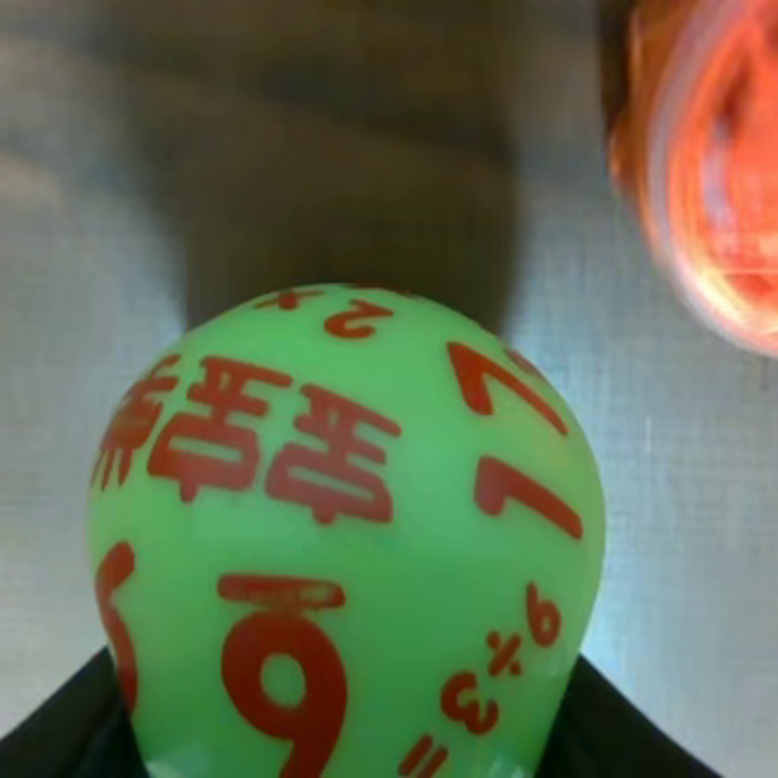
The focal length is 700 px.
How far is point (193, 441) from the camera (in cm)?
6.8
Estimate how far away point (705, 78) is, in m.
0.07
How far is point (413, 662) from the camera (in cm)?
6.0
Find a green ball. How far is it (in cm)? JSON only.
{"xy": [346, 493], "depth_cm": 6.3}
